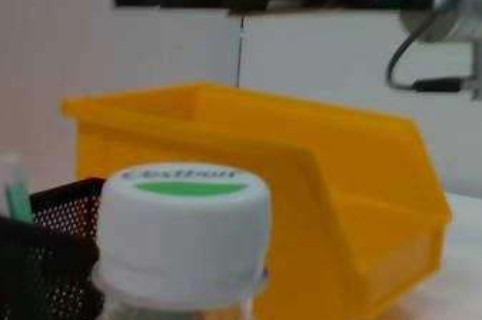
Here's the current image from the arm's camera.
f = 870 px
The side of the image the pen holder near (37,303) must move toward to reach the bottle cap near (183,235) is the right.
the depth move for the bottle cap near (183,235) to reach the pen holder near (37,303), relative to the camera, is farther
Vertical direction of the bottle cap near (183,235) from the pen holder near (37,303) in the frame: up
